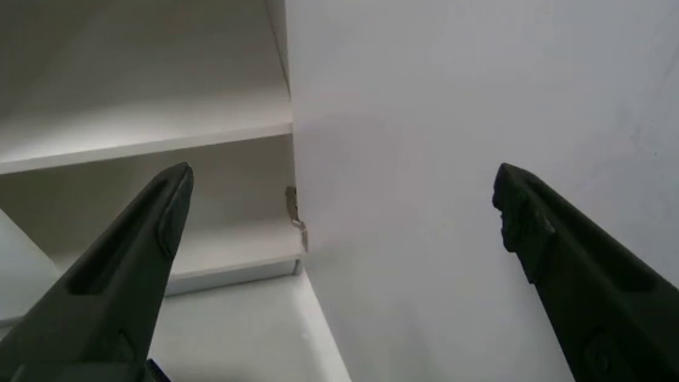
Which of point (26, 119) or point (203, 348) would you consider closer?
point (26, 119)

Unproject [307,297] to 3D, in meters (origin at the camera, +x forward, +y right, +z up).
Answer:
(0.734, -0.062, -0.197)

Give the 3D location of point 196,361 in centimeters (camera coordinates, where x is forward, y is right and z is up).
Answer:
(66.0, -24.5, -28.9)

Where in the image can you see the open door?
[480,149]

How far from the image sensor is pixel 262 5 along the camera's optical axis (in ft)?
2.044

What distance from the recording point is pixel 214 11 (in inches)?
24.05

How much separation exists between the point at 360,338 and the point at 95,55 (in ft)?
1.701

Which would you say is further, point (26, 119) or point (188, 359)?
point (188, 359)

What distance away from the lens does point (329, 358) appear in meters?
0.669

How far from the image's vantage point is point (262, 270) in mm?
735

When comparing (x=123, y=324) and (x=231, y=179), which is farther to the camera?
(x=231, y=179)

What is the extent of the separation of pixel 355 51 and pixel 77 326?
0.709ft

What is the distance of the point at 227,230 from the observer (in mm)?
668

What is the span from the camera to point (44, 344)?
62 mm

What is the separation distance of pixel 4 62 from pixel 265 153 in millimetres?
418

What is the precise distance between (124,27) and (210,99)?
0.242 metres

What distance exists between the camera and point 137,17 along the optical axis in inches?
23.53

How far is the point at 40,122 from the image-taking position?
44.7 cm
